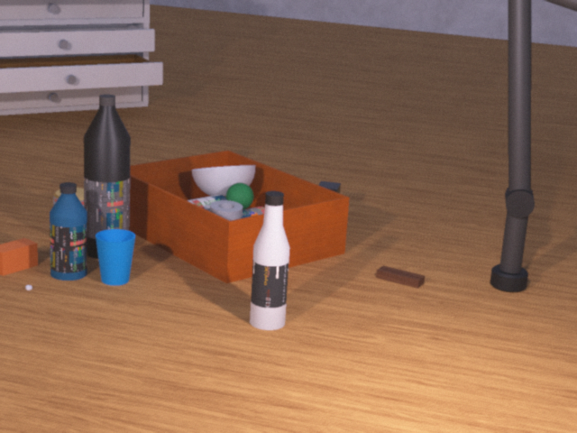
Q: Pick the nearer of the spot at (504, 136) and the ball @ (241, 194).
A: Going with the ball @ (241, 194).
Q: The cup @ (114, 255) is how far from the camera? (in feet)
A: 6.3 ft from the camera.
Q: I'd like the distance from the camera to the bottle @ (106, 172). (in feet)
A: The camera is 6.6 ft from the bottle @ (106, 172).
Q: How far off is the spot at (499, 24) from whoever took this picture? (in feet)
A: Looks like 16.5 ft.
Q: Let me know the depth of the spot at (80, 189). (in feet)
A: It's roughly 7.7 ft from the lens.
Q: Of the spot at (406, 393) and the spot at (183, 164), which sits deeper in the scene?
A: The spot at (183, 164) is more distant.
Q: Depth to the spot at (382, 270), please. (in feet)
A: It's 6.7 ft away.
